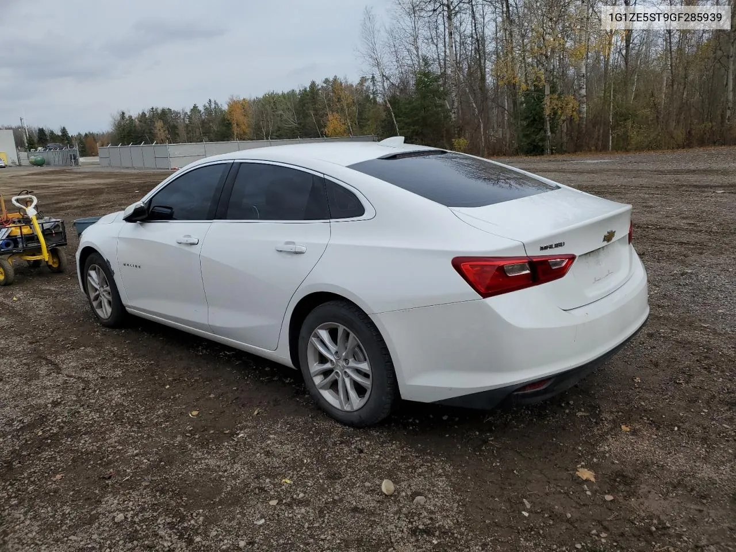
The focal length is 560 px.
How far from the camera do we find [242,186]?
3939 mm

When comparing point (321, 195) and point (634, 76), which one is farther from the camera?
point (634, 76)

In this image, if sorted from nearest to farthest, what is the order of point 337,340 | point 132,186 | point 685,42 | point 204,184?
point 337,340 → point 204,184 → point 132,186 → point 685,42

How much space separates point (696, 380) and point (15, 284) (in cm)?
790

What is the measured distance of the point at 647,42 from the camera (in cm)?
3872

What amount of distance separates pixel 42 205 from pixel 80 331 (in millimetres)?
14309

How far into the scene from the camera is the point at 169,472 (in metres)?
2.98

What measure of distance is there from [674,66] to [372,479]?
29913 millimetres

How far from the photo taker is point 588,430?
3162 millimetres

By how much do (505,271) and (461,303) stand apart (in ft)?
0.83

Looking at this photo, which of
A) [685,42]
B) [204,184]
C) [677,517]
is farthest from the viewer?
[685,42]

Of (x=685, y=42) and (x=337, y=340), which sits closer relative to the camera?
(x=337, y=340)

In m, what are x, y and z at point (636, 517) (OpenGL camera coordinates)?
(1.18, -1.06, -2.45)

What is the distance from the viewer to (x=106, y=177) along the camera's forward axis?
3219 centimetres

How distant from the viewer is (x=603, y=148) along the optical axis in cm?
2639

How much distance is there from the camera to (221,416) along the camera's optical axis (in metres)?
3.55

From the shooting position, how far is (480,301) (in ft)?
8.61

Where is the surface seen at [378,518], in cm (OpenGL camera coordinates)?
(5, -111, -256)

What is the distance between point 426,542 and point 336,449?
33.6 inches

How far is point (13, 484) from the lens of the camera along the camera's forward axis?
2949mm

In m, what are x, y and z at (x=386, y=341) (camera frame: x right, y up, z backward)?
(0.10, -0.34, -2.94)

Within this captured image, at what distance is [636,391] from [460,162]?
6.24 feet

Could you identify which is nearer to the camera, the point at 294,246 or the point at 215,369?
the point at 294,246
